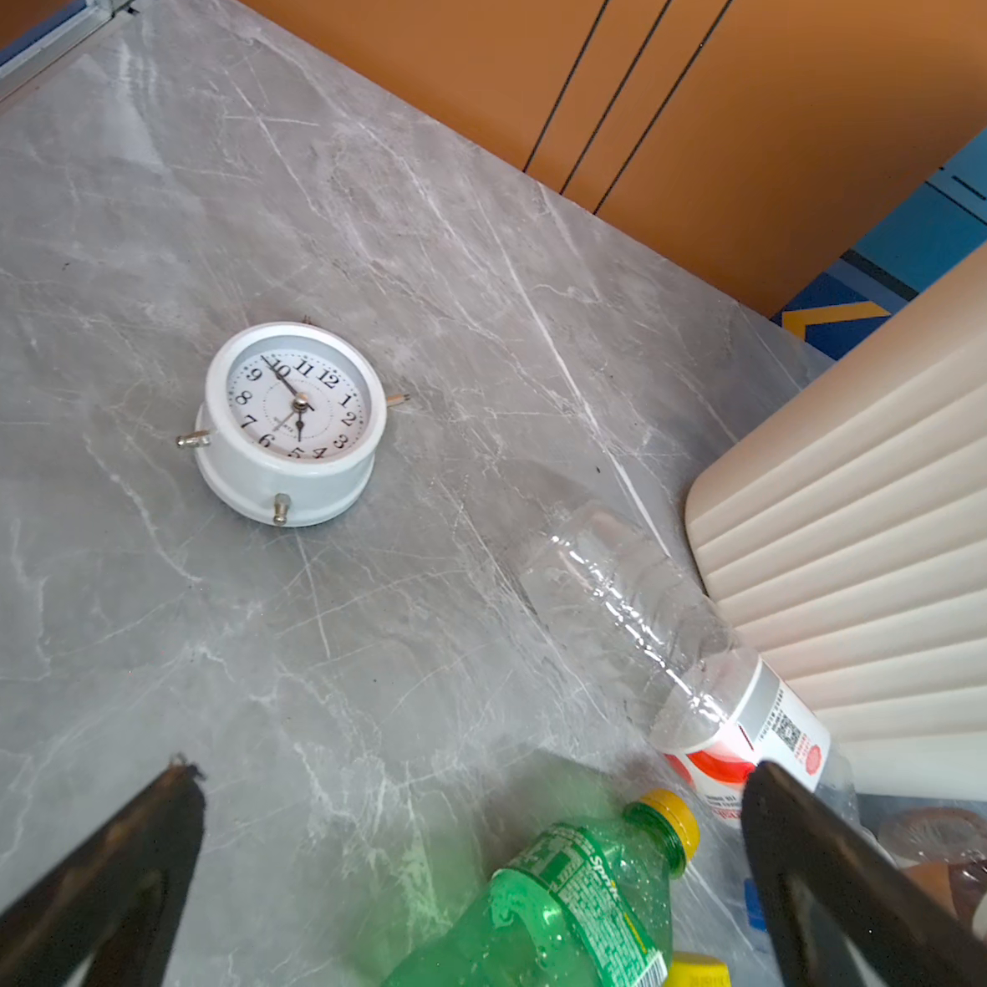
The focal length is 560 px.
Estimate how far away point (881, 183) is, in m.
0.439
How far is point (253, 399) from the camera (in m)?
0.259
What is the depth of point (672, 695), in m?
0.262
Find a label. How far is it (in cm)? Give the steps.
Location: (775, 730)
Edge pixels: (702, 798), (807, 707)
Span in pixels = √((807 - 702)² + (798 - 707)²) = 139 px
Real span ≈ 6.5 cm
Depth = focal length × real span / span in pixels = 560 × 6.5 / 139 = 26.2 cm
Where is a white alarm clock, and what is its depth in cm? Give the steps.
Location: (286, 438)
Edge pixels: (248, 516), (328, 333)
Span in pixels = √((328 - 248)² + (516 - 333)²) = 200 px
Real span ≈ 9.1 cm
Depth = focal length × real span / span in pixels = 560 × 9.1 / 200 = 25.5 cm
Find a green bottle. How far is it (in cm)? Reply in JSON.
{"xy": [570, 922], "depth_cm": 19.9}
